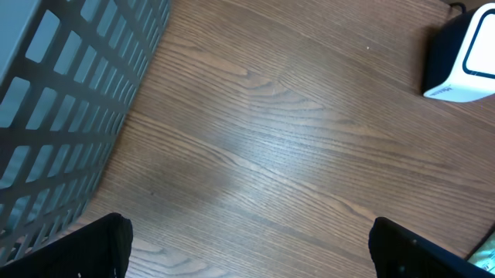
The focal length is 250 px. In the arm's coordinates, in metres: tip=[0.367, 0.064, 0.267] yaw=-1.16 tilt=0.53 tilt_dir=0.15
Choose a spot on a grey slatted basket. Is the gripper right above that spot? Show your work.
Grey slatted basket: at (78, 47)
Spot straight below the gripper: (219, 172)
Offset right in the picture: about -0.100 m
Offset up in the picture: about 0.096 m
Picture right, in the arm's axes = (cos(yaw), sin(yaw)) = (cos(-1.16), sin(-1.16)) = (0.399, -0.917)
Picture up, in the arm's axes = (-sin(yaw), cos(yaw)) = (0.917, 0.399)
Move = offset right * picture right + offset up * picture up = -0.100 * (0.399, -0.917) + 0.096 * (0.917, 0.399) = (0.048, 0.130) m
New position = tip + move = (0.367, 0.064) + (0.048, 0.130) = (0.415, 0.194) m
Distance to move = sqrt(0.048^2 + 0.130^2) = 0.139 m
Lined up (within 0.02 m)? 0.139 >= 0.02, so no
